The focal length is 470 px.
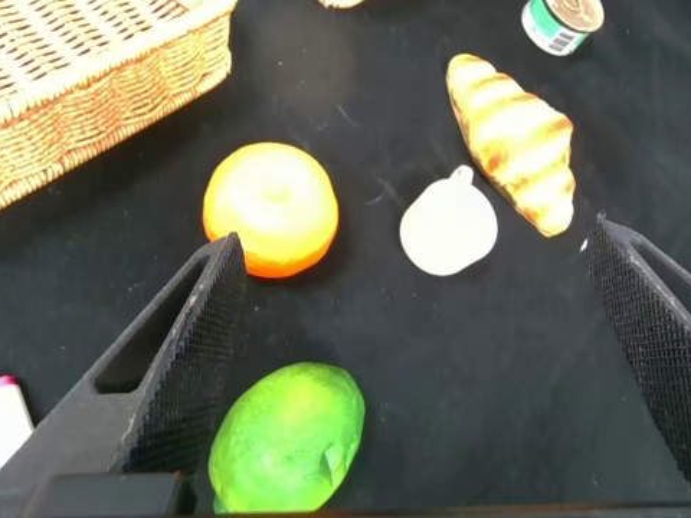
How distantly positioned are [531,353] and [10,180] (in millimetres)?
322

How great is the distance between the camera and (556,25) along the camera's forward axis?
395 millimetres

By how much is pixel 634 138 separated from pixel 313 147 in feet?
1.012

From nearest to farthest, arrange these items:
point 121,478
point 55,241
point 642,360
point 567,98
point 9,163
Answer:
point 121,478 → point 642,360 → point 9,163 → point 55,241 → point 567,98

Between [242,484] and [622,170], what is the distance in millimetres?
392

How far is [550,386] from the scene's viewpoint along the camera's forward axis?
0.307 metres

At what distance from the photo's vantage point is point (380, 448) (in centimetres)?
26.3

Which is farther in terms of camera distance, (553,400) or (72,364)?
(553,400)

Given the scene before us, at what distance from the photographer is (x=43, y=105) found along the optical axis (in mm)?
221

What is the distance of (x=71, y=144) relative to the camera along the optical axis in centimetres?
25.6

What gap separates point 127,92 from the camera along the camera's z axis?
256 millimetres

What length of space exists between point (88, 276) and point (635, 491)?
36.6cm

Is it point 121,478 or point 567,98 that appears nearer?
point 121,478

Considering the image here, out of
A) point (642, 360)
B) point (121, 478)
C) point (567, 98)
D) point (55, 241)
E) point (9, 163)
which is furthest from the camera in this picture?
point (567, 98)

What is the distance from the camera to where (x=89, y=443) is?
7.0 centimetres

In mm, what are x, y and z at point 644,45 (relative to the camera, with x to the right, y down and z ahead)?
(315, -226, 465)

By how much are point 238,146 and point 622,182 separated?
1.068ft

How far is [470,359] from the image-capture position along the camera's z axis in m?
0.297

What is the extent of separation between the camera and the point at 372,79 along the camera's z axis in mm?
353

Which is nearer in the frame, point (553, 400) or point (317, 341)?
point (317, 341)

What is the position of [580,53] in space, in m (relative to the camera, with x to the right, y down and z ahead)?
(0.229, -0.199, 0.433)

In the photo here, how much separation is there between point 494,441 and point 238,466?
6.44 inches

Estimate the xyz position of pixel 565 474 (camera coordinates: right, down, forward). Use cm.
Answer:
(14.1, 13.8, 28.8)
